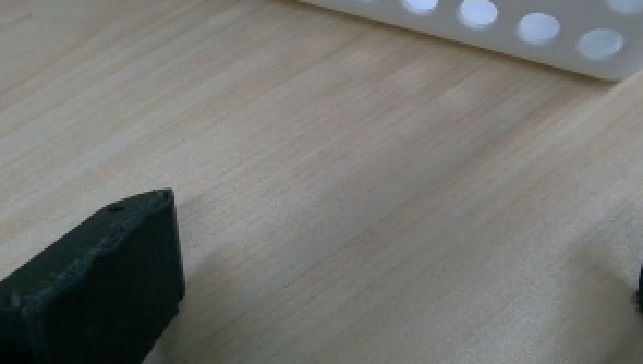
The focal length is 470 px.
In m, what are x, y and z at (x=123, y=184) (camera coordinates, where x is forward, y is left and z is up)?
(0.116, 0.046, 0.000)

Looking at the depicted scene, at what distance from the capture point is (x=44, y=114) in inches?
4.99

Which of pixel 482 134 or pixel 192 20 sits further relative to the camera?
pixel 192 20

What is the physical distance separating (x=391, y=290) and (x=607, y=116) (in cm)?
7.1

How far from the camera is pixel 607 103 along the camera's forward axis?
0.377ft

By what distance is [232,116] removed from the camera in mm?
122

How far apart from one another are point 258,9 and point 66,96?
5.6 cm

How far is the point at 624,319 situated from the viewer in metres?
0.093

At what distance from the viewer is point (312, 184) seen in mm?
112

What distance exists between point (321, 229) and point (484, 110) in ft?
0.169

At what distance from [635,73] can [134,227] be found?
0.411 ft

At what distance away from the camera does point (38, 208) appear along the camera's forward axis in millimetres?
115

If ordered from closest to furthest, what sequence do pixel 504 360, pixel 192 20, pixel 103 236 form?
pixel 103 236 < pixel 504 360 < pixel 192 20

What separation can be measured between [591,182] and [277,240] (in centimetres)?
7.5

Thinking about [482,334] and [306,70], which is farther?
[306,70]

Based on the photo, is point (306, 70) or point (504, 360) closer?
point (504, 360)

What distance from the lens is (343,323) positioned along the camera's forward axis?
98 mm

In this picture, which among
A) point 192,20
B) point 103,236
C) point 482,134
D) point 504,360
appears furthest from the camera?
point 192,20

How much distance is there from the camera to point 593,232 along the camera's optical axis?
0.101 metres

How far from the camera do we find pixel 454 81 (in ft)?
0.398

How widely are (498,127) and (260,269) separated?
2.62 inches

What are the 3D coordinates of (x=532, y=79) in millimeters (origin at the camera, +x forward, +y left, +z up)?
(120, -56, 27)

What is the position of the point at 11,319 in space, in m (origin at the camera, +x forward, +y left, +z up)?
(0.056, 0.034, -0.015)
